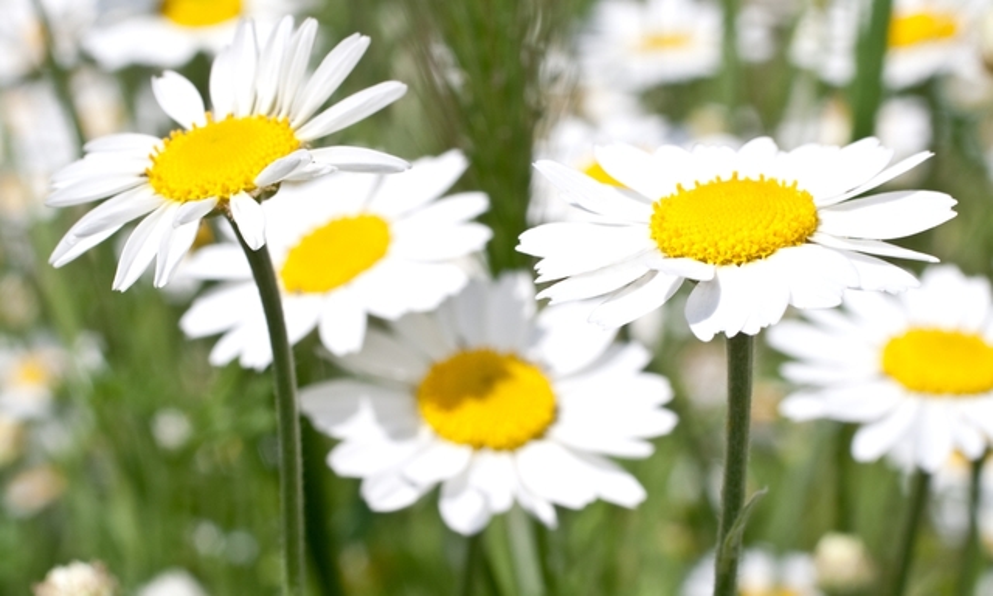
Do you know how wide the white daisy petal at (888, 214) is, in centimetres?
0.4 centimeters
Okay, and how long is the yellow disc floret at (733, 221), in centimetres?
1.6 centimeters
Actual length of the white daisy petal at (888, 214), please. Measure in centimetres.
1.3 centimeters
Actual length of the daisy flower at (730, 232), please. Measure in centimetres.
4.2 centimeters
